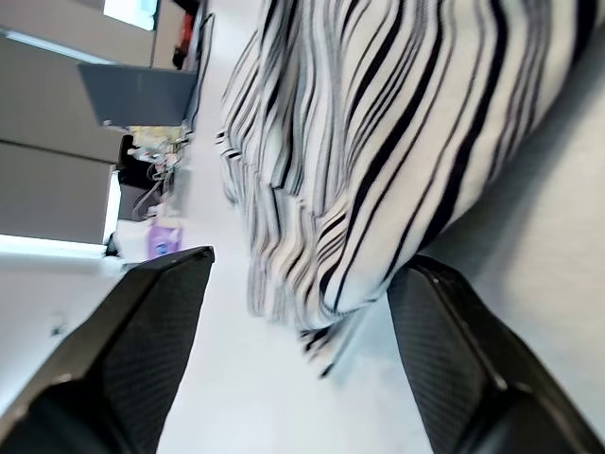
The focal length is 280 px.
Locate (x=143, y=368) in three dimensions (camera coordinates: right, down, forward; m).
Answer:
(-0.034, 0.026, 0.061)

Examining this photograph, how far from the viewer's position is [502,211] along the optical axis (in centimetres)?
7.8

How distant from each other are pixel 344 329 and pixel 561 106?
0.317 ft

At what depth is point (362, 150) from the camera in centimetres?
9.2

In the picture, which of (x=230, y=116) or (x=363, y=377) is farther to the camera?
(x=230, y=116)

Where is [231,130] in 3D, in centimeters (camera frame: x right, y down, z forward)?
(-7.0, -10.8, 27.1)

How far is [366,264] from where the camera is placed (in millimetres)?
85

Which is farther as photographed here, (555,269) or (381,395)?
(381,395)

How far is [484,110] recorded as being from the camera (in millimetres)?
68

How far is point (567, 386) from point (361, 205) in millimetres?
66

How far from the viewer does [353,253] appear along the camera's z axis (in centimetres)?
8.8

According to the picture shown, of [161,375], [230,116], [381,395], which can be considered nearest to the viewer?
[161,375]

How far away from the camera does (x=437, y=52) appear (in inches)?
3.17

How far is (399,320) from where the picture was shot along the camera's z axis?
3.16 inches

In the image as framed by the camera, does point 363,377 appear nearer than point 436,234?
No

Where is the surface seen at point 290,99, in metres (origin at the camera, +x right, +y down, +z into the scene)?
(-0.008, -0.086, 0.170)

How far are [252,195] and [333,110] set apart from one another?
9.7cm

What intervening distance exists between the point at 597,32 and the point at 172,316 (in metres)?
0.123

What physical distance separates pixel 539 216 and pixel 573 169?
1.2 cm

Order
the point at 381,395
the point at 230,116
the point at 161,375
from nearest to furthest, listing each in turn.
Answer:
the point at 161,375 < the point at 381,395 < the point at 230,116

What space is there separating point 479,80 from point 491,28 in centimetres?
1.4

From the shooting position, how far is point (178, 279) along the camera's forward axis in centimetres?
7.5

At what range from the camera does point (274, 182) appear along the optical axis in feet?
0.585
